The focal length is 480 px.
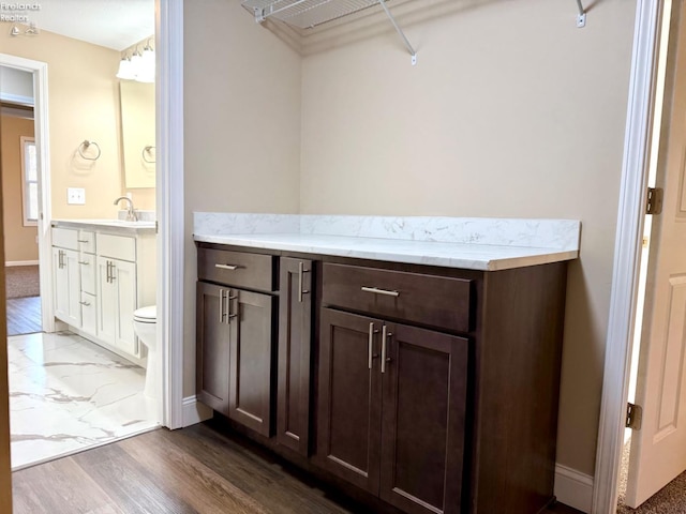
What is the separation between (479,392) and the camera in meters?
1.30

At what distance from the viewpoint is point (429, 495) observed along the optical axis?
1398 millimetres

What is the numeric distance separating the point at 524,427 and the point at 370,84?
1.66 metres

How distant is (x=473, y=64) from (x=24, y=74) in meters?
4.18

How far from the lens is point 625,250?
1582 millimetres

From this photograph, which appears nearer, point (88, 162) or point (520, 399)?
point (520, 399)

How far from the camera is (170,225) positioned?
2.15 m

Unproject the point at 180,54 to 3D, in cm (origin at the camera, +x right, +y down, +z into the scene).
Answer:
(-71, -89, 210)

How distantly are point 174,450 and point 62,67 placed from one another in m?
3.19

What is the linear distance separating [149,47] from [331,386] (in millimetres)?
3125

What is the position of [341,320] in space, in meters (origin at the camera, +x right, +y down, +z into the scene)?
(-0.01, 0.21, 1.62)

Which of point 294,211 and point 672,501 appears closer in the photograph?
point 672,501

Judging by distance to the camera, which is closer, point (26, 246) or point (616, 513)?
point (616, 513)

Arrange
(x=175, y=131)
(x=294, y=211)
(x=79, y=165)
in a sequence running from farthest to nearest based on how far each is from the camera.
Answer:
(x=79, y=165), (x=294, y=211), (x=175, y=131)

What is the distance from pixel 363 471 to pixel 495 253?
83 centimetres

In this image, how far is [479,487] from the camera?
1321 millimetres

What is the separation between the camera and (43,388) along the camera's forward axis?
8.81 ft

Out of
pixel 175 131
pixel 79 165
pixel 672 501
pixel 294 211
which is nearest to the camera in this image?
pixel 672 501

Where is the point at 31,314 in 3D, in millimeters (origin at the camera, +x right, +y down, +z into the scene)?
(-2860, 527, 4422)

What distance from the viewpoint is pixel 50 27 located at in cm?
355

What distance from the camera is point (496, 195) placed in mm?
1893

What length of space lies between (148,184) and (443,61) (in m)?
2.72

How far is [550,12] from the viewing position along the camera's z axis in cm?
173
